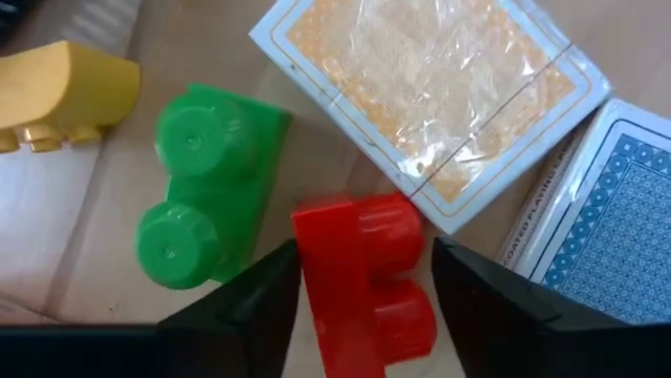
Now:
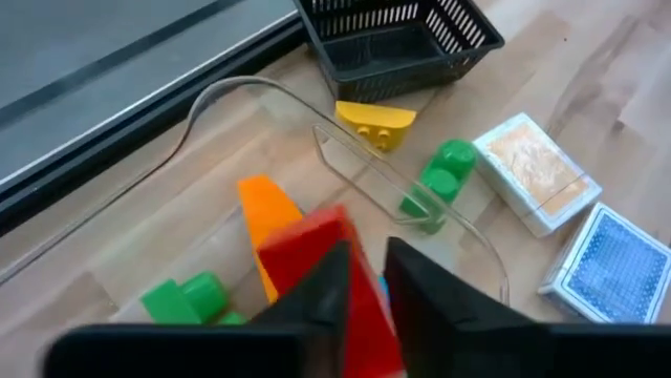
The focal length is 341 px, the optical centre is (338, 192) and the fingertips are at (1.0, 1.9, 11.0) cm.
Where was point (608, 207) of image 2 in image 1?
[635, 108]
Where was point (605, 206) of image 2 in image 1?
[628, 107]
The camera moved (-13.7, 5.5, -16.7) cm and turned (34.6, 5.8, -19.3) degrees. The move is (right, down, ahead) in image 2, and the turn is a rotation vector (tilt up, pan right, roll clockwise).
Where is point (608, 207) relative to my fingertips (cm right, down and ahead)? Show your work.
In image 1: (635, 108)
Lens distortion: small
Without the rotation = (635, 108) rotated by (-34.6, -5.8, 19.3) degrees = (587, 422)
Disparity in y = 422 - 207 = 215 px
Pixels from centre = 422 - 192 = 230 px
Depth = (focal length * move down - pixels from centre * move ahead) / disparity = (341 * 5.5 - 230 * (-16.7)) / 215 = (1875.5 - (-3841)) / 215 = 5716.5 / 215 = 26.6 cm
Right of the camera ~ 21.4 cm
Down from the camera ~ 1.2 cm
Offset = (right, down, depth) - fingertips = (21.4, 1.2, 26.6) - (1.0, 1.9, 11.0) = (20.4, -0.7, 15.6) cm
If I closed now, would that point be between the fingertips? no
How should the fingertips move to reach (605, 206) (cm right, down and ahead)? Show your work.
In image 1: (628, 107)
Lens distortion: small
Without the rotation = (628, 107) rotated by (-34.6, -5.8, 19.3) degrees = (579, 418)
Disparity in y = 418 - 206 = 212 px
Pixels from centre = 418 - 192 = 226 px
Depth = (focal length * move down - pixels from centre * move ahead) / disparity = (341 * 5.5 - 226 * (-16.7)) / 212 = (1875.5 - (-3774.2)) / 212 = 5649.7 / 212 = 26.6 cm
Right of the camera ~ 21.1 cm
Down from the camera ~ 1.1 cm
Offset = (right, down, depth) - fingertips = (21.1, 1.1, 26.6) - (1.0, 1.9, 11.0) = (20.1, -0.8, 15.6) cm
If I closed now, would that point be between the fingertips? no
